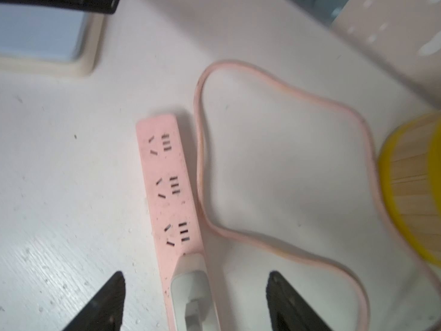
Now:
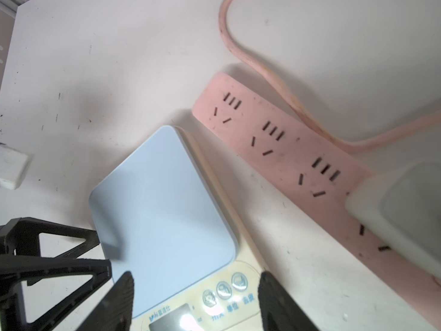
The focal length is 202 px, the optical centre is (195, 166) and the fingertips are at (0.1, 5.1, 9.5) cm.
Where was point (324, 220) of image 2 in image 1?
[160, 261]
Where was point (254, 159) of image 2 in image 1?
[151, 192]
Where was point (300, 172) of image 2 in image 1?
[170, 223]
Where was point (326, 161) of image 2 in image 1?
[187, 227]
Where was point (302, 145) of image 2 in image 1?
[182, 208]
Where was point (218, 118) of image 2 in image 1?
[150, 145]
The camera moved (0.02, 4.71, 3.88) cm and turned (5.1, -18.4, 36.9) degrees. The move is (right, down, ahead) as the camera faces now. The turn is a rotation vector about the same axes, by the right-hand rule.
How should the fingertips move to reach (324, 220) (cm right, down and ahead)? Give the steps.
In image 1: (160, 261)
Lens distortion: small, but non-square pixels can throw off triangulation
Estimated depth ≈ 13.0 cm
Right of the camera ≈ 8.3 cm
Down from the camera ≈ 3.3 cm
From the fingertips = (right, down, depth) - fingertips = (8.3, 3.3, 13.0) - (0.1, 5.1, 9.5) = (8.2, -1.8, 3.5) cm
Between the fingers? no
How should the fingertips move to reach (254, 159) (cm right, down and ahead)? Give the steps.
In image 1: (151, 192)
Lens distortion: small
Corrected for the turn = (151, 192) rotated by (-5.1, 18.4, -36.9) degrees = (243, 211)
Disparity in y = 211 - 159 = 52 px
Pixels from centre = 211 - 166 = 45 px
Depth = (focal length · move down - pixels from centre · move ahead) / disparity = (202 · 4.71 - 45 · 3.88) / 52 = (951.42 - 174.6) / 52 = 776.82 / 52 = 14.9 cm
Right of the camera = (x - centre x) · depth / focal length = (254 - 195) · 14.9 / 202 = 4.4 cm
Down from the camera = (y - centre y) · depth / focal length = (159 - 166) · 14.9 / 202 = -0.5 cm
From the fingertips = (right, down, depth) - fingertips = (4.4, -0.5, 14.9) - (0.1, 5.1, 9.5) = (4.3, -5.6, 5.4) cm
Between the fingers? no
